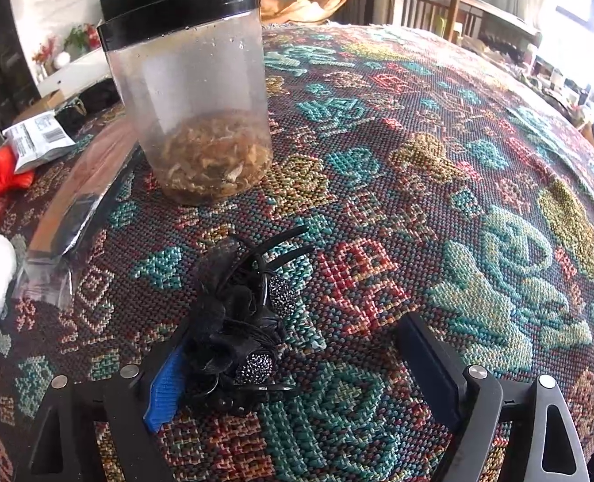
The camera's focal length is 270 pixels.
pixel column 400, row 314 range from camera = 114 millimeters.
pixel column 69, row 198 camera distance = 155 millimeters.
additional distance pixel column 119, row 64 beyond pixel column 465, row 385 = 23 millimeters.
pixel column 413, row 400/pixel column 392, row 301 farther from lens = Pixel column 392, row 301.
pixel column 241, row 385 camera distance = 91 millimeters.
real distance pixel column 392, row 301 to pixel column 69, row 198 = 231 millimeters.
